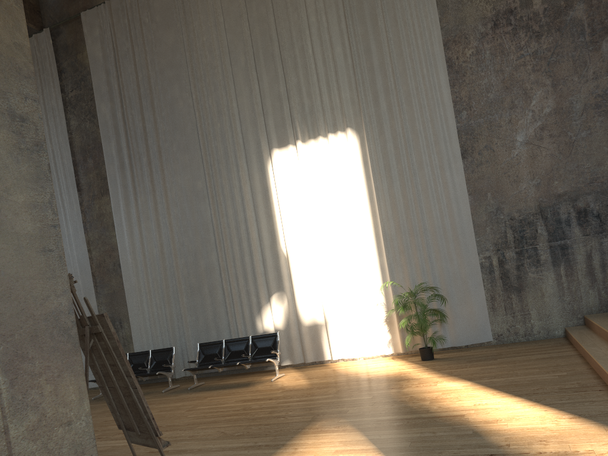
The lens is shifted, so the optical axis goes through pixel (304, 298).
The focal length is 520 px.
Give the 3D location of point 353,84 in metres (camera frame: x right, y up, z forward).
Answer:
(0.94, 4.04, 9.86)

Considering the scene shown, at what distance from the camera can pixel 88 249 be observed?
41.2 feet

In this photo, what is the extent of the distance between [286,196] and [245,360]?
337cm

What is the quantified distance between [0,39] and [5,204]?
3.34 feet

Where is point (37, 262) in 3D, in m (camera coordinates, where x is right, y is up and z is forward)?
(-1.58, 0.21, 3.09)

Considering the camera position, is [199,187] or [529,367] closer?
[529,367]

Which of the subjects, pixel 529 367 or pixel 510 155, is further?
pixel 510 155

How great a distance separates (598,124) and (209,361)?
8074 mm

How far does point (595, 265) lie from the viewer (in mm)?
8752

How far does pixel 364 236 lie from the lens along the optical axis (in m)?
9.94

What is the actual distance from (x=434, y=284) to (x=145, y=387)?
6.60 m

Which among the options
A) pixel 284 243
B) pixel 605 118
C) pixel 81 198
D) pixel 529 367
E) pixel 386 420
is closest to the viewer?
pixel 386 420

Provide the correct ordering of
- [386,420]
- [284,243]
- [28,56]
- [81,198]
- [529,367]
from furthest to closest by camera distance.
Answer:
[81,198] > [284,243] > [529,367] > [386,420] > [28,56]

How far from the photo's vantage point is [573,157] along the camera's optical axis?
877 cm

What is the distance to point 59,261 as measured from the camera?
3.24 m

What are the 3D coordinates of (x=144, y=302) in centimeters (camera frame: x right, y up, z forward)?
(-365, -9, 1195)

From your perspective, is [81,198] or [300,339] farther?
[81,198]

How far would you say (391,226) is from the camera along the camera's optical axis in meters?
9.76

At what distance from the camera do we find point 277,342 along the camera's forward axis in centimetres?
988

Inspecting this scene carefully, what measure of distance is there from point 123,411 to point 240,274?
23.4 ft

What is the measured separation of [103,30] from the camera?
11833mm

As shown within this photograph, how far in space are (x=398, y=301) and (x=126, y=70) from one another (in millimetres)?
8023

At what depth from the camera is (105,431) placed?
24.0 feet
